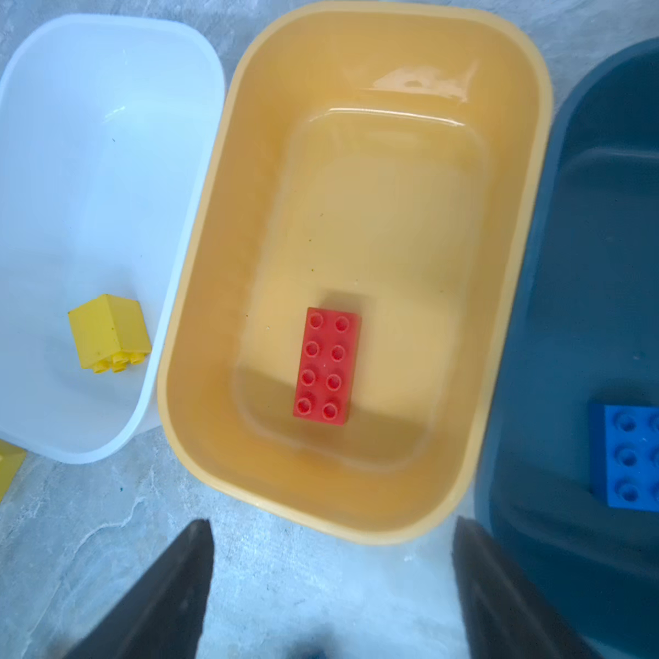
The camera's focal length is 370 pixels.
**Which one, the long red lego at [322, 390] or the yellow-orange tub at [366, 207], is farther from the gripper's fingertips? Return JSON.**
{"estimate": "yellow-orange tub"}

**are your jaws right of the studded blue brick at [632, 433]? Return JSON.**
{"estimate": false}

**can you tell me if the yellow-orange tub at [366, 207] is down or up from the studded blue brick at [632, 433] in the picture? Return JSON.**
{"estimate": "up"}

